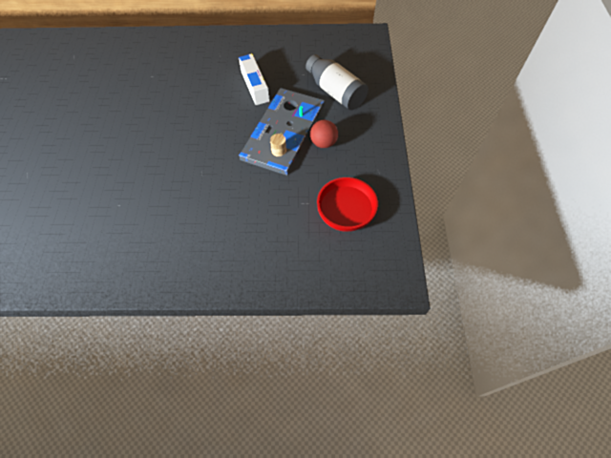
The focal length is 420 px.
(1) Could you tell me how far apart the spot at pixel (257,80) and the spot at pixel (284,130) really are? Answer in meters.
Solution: 0.104
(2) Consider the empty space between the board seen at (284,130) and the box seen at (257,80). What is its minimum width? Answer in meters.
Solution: 0.010
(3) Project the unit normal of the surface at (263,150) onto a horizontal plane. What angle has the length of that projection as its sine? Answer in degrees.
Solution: 0
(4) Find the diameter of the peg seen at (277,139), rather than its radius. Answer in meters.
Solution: 0.022
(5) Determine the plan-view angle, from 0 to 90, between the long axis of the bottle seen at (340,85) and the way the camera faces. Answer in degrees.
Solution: 39
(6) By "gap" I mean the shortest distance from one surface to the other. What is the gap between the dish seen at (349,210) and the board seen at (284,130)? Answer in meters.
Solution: 0.064
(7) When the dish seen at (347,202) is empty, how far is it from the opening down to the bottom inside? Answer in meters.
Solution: 0.014
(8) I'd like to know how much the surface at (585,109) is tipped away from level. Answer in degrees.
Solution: 90
